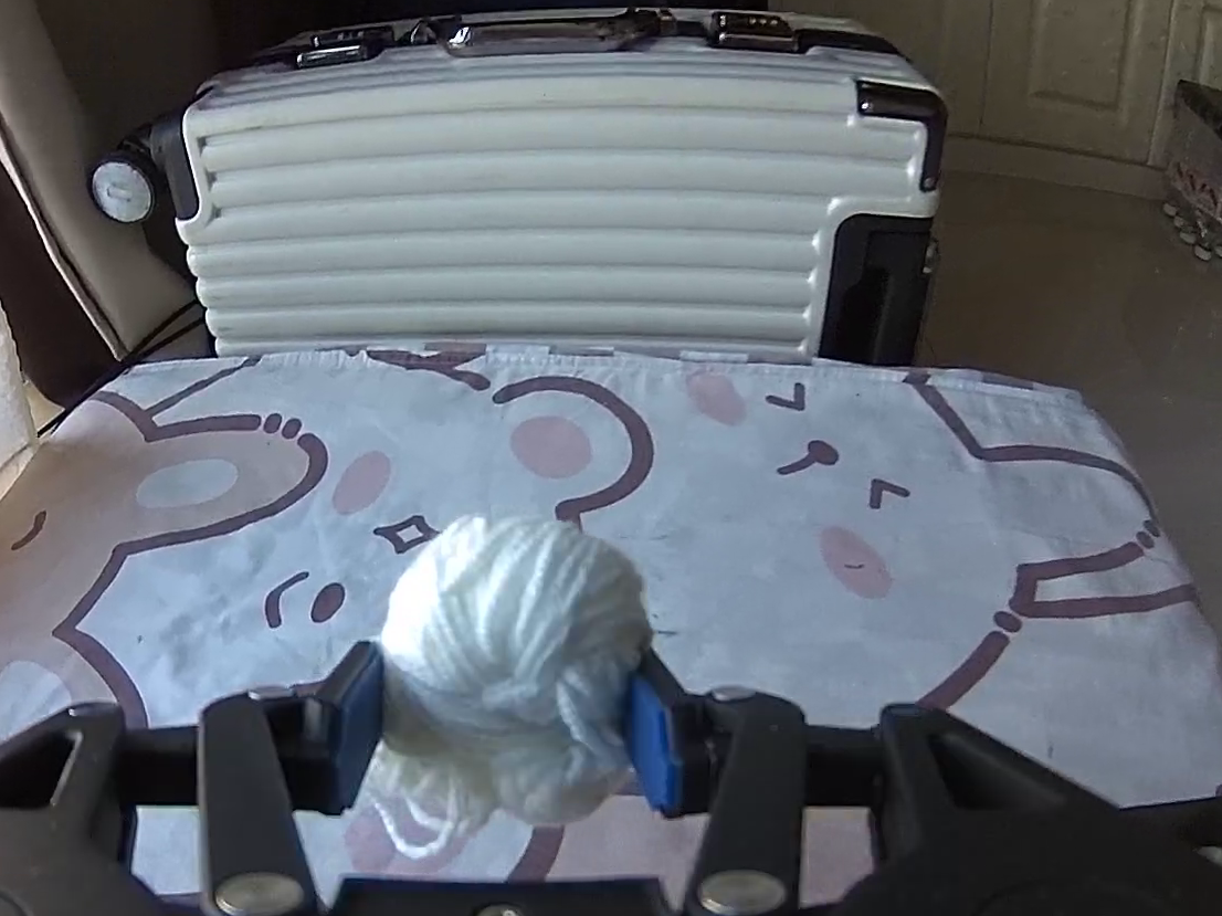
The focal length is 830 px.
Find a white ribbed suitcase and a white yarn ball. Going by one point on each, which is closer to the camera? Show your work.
White ribbed suitcase: pixel (641, 176), depth ~ 44.8 cm
White yarn ball: pixel (518, 629), depth ~ 12.1 cm
Compare the depths: 12.1 < 44.8
Closer to the camera: white yarn ball
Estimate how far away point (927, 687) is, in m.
0.316
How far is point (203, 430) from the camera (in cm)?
51.2
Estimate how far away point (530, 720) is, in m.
0.120
